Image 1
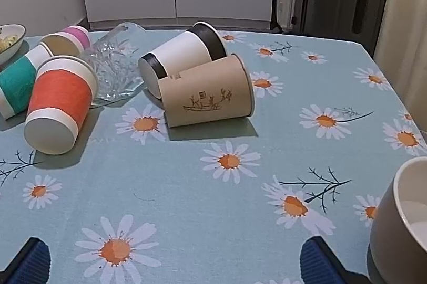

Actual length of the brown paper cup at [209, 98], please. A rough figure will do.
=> Best guess, 9 centimetres.
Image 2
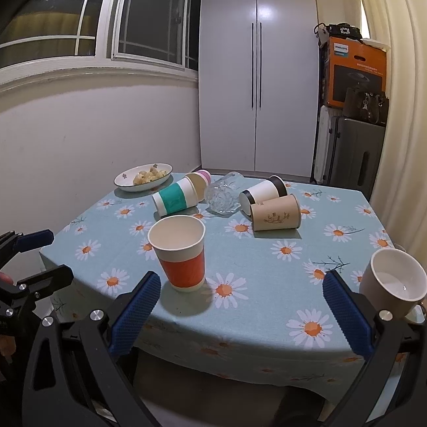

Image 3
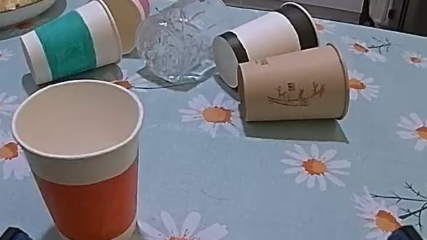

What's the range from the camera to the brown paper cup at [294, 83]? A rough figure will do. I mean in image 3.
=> Roughly 35 centimetres from the viewpoint.
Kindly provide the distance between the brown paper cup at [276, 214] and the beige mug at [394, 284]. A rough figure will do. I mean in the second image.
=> Approximately 24 centimetres.
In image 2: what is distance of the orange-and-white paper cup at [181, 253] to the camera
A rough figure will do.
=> Maybe 22 centimetres.
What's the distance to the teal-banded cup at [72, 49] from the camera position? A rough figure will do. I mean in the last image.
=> It's about 41 centimetres away.
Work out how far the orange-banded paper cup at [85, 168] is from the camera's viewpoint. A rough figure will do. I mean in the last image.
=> Roughly 21 centimetres.
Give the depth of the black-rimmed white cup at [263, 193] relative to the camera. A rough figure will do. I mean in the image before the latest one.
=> Depth: 42 centimetres.
